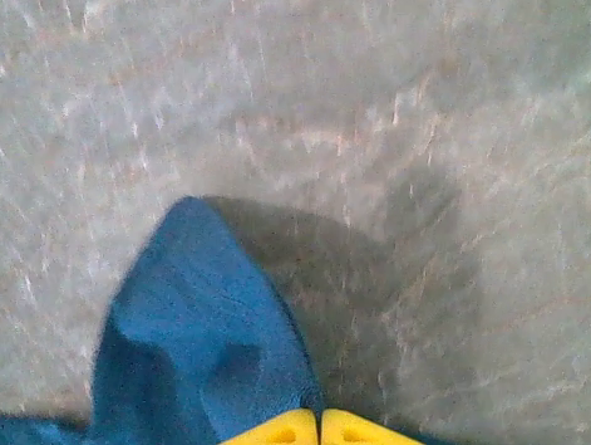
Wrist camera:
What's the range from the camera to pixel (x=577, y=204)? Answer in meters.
0.176
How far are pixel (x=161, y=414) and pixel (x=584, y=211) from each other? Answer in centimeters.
19.2
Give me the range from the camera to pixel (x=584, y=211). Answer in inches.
6.9
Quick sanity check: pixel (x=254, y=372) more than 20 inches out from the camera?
no
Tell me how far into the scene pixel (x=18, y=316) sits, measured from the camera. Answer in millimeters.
239
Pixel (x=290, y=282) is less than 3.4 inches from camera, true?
no
